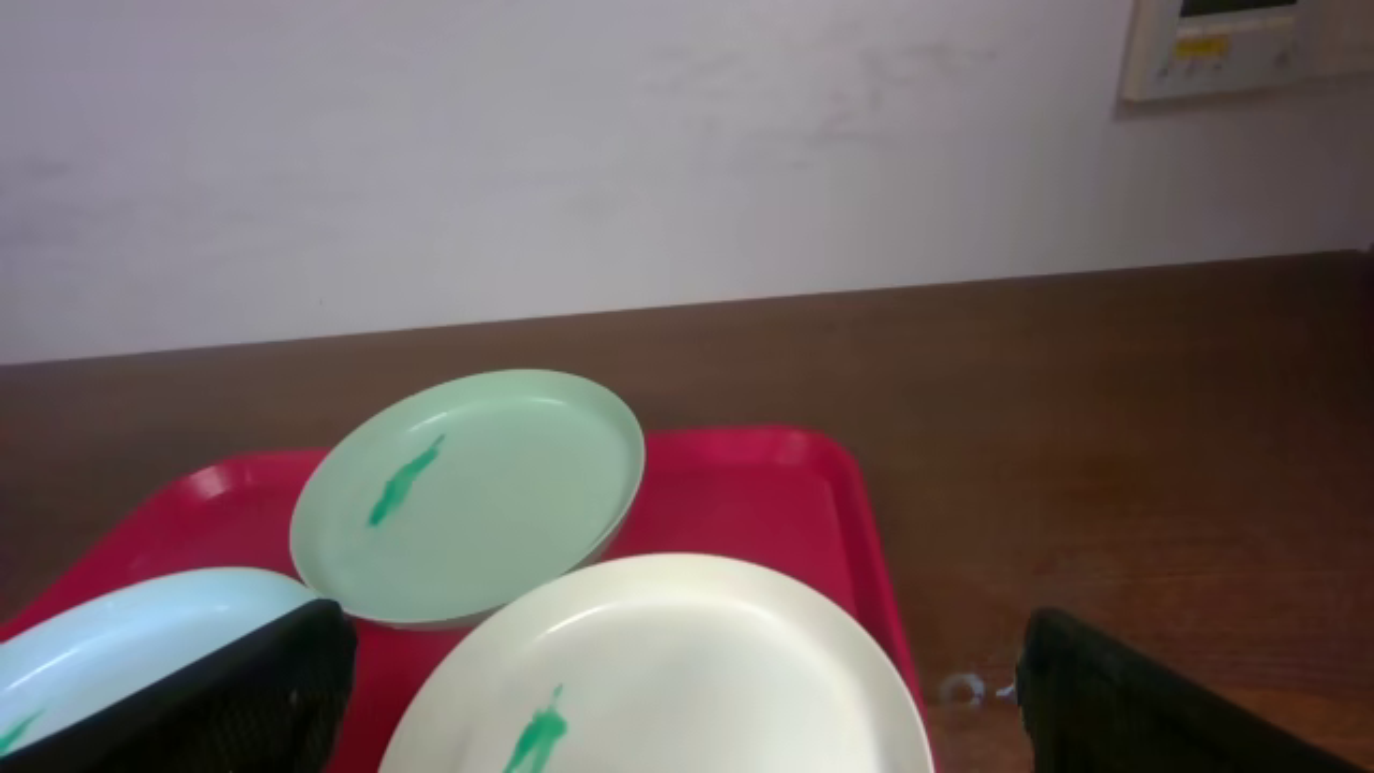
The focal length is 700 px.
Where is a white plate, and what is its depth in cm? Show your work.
Pixel: (709, 643)
Edge pixels: (443, 663), (892, 663)
Size in pixels = 892 - 443 = 449 px
Real size: about 17.3 cm
Distance = focal length * real size / size in pixels = 700 * 17.3 / 449 = 27.0 cm
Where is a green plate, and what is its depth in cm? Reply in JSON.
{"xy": [475, 494], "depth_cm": 39.4}
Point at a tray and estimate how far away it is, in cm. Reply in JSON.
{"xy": [739, 492], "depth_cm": 38.5}
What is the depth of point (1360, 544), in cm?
31.0
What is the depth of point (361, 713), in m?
0.29
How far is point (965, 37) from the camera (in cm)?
50.4
